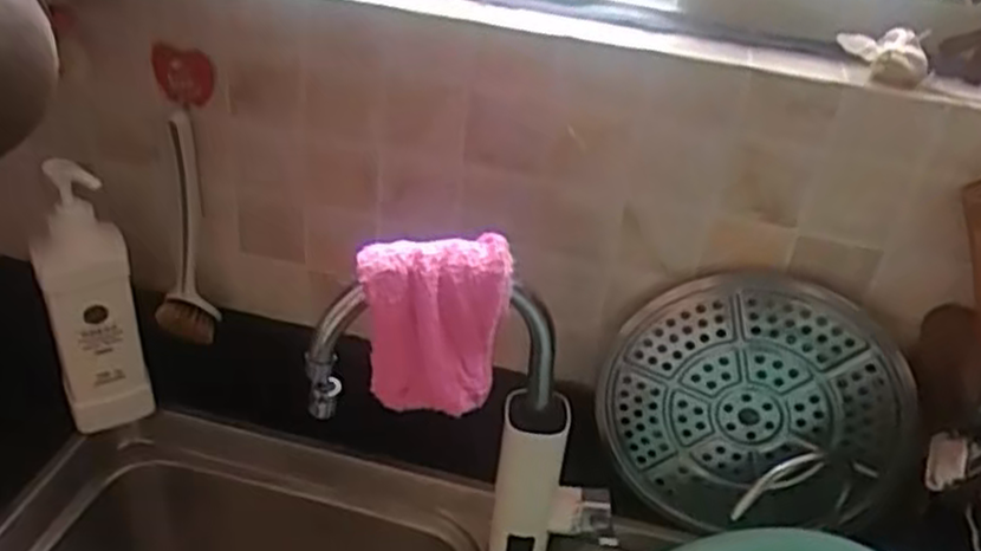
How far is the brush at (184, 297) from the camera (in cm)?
86.2
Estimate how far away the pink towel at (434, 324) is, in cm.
66.9
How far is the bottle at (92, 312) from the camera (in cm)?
85.8
